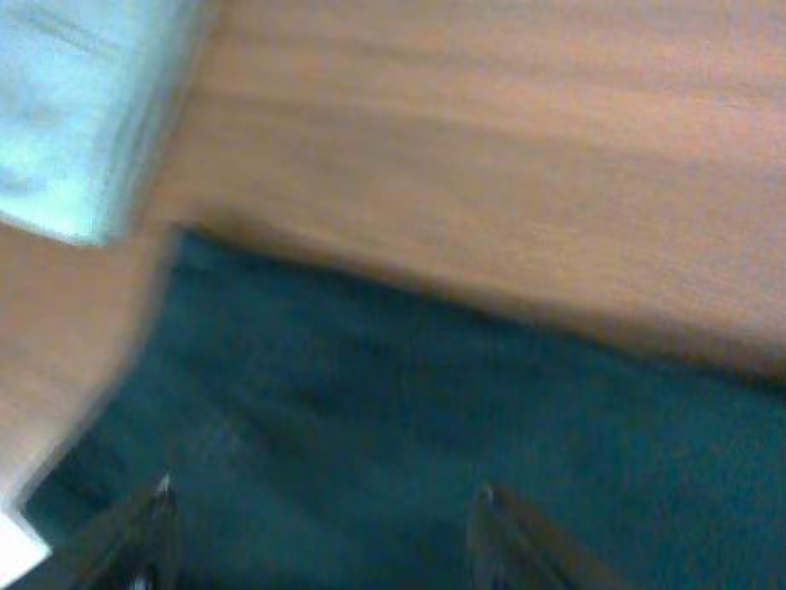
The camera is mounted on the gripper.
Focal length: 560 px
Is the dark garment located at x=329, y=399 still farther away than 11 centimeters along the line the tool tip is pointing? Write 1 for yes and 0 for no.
1
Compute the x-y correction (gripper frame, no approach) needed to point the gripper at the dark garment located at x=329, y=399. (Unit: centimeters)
right by 0.3 centimeters / down by 11.1 centimeters
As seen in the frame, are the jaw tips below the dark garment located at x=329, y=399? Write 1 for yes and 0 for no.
1
